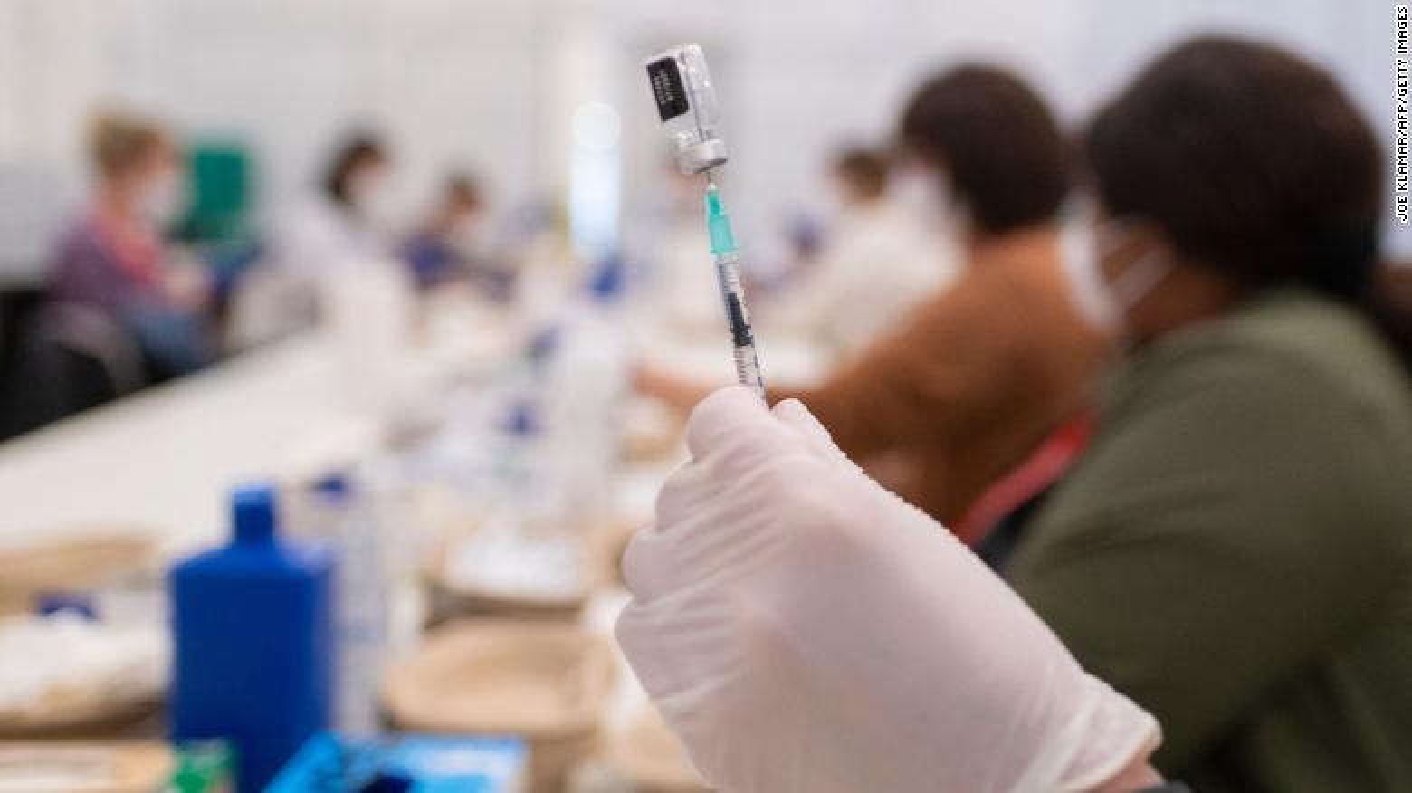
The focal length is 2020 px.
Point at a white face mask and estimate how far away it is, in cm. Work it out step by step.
Position in the image: (1094, 279)
Edges: (1063, 229), (1134, 305)
Apparent span = √((1134 - 1063)² + (305 - 229)²) = 104 px
Real span ≈ 10.7 cm
Depth = focal length · real span / apparent span = 2020 · 10.7 / 104 = 207.8 cm
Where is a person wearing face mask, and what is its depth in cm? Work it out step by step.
Position in the image: (974, 326)
Edges: (916, 504), (1021, 84)
Apparent span = √((1021 - 916)² + (504 - 84)²) = 433 px
Real span ≈ 58.1 cm
Depth = focal length · real span / apparent span = 2020 · 58.1 / 433 = 271.0 cm
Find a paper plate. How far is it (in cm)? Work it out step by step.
Position in the image: (502, 679)
Edges: (382, 688), (612, 674)
Apparent span = √((612 - 382)² + (688 - 674)²) = 230 px
Real span ≈ 21.0 cm
Depth = focal length · real span / apparent span = 2020 · 21.0 / 230 = 184.4 cm
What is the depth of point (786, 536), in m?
1.25
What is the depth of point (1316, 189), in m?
1.80
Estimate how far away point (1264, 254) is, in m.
1.85
